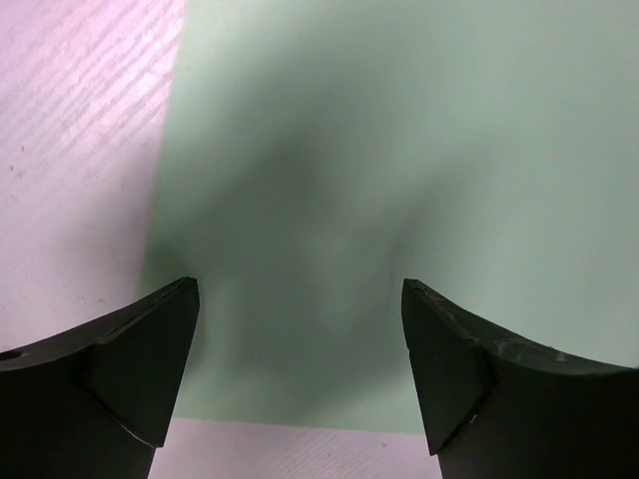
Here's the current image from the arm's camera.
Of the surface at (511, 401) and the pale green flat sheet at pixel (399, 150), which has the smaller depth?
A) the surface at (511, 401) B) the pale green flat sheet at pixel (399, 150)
A)
